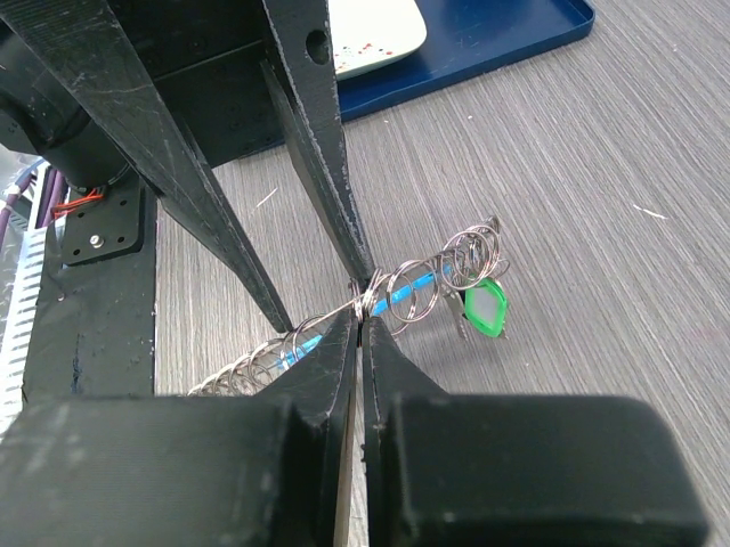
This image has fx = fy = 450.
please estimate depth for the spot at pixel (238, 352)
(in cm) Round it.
The depth is 32 cm.
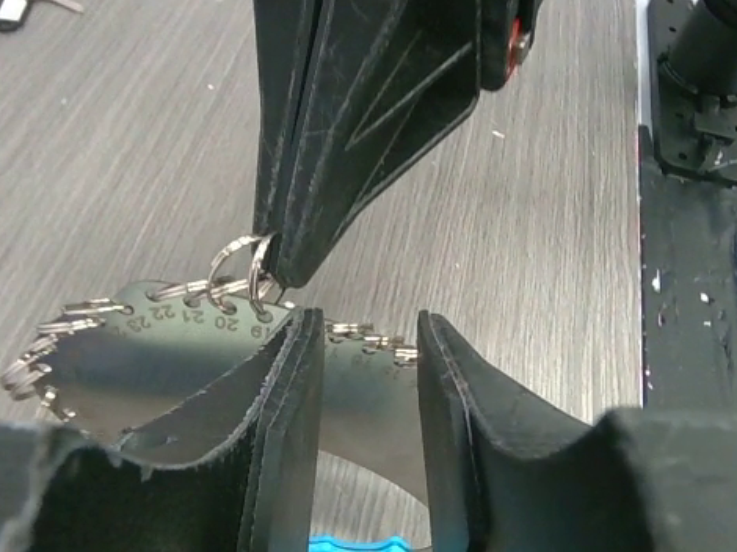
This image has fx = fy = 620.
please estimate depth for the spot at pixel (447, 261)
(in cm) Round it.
The depth is 35 cm.
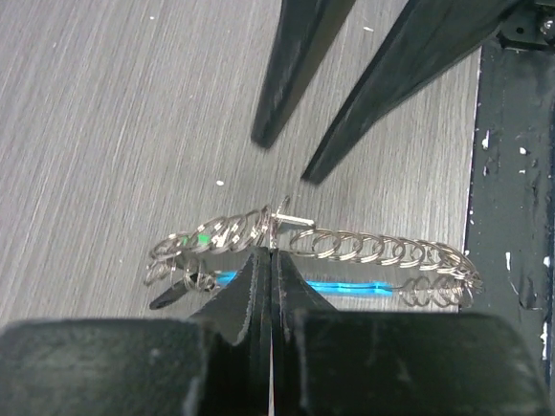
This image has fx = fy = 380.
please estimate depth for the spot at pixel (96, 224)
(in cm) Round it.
The depth is 29 cm.
